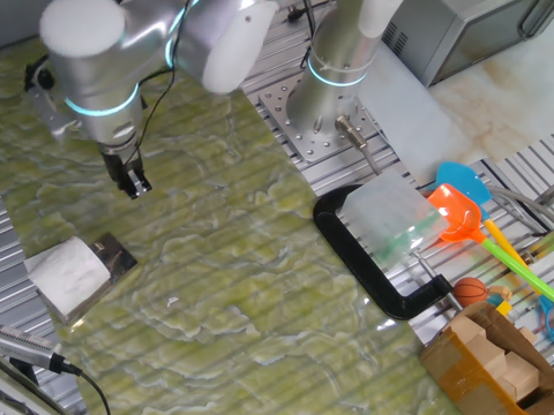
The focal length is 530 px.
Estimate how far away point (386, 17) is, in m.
0.936
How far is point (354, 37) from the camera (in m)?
0.967
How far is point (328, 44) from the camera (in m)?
1.011
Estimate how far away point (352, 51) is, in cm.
99.7
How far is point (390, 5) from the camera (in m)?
0.904
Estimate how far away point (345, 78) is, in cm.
106.4
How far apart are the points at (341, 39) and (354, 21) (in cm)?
5.2
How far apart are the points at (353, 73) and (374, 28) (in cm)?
11.9
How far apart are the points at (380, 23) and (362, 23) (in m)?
0.036
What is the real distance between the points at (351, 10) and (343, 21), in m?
0.033
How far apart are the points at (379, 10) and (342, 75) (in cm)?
17.6
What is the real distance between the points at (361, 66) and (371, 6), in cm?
17.1
